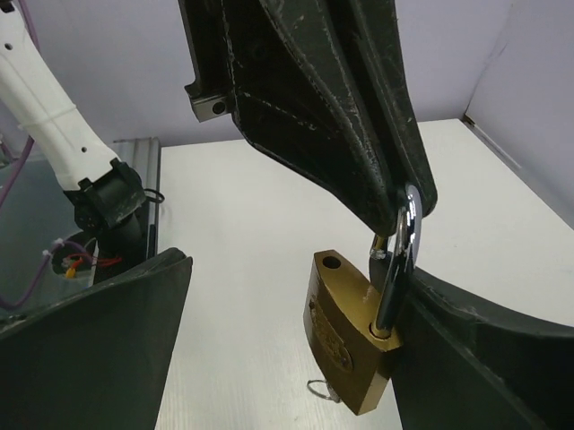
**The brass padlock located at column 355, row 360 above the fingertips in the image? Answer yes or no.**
no

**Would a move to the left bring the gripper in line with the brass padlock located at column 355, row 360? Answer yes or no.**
no

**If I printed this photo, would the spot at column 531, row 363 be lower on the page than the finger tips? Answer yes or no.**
yes

